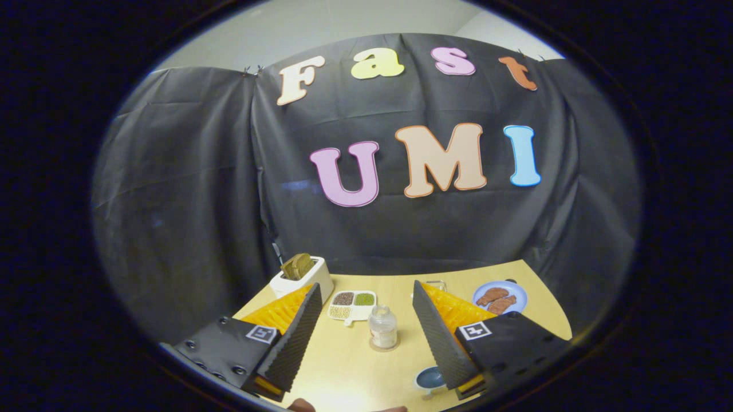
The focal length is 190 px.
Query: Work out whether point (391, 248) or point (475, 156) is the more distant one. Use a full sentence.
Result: Of the two, point (391, 248) and point (475, 156), the farther is point (391, 248).
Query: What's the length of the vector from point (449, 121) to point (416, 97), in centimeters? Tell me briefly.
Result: The distance separating point (449, 121) and point (416, 97) is roughly 17 cm.
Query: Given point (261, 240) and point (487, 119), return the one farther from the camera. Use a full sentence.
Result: Checking point (261, 240) against point (487, 119), the farther from the camera turns out to be point (261, 240).
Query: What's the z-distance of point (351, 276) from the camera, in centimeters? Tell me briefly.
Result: The z-distance from the camera to point (351, 276) is 72 cm.
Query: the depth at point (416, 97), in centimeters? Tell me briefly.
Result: By my estimate, point (416, 97) is 59 cm from the camera.
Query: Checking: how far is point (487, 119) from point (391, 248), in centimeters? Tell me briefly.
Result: The distance of point (487, 119) from point (391, 248) is about 78 cm.
